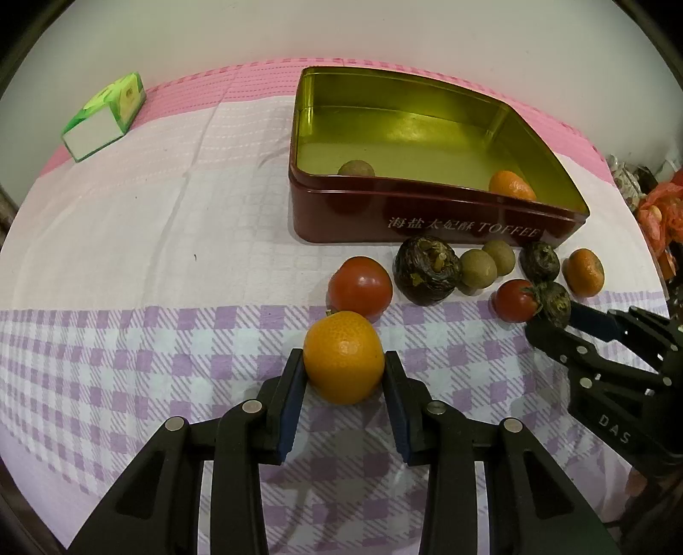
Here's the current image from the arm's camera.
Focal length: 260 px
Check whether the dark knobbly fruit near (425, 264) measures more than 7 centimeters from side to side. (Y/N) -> N
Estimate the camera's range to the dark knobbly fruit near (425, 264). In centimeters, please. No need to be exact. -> 13 centimeters
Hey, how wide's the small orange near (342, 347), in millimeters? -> 33 millimeters
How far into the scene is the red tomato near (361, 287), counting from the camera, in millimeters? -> 121 millimeters
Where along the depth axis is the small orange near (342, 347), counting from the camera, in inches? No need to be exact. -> 4 inches
